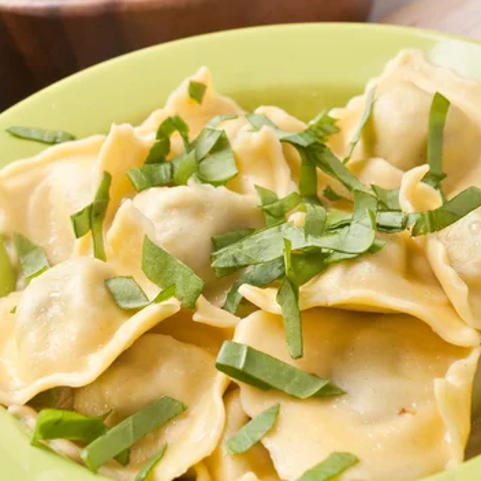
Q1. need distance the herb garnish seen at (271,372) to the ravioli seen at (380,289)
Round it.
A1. approx. 3 centimeters

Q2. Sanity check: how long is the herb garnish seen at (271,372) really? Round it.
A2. approx. 3 centimeters

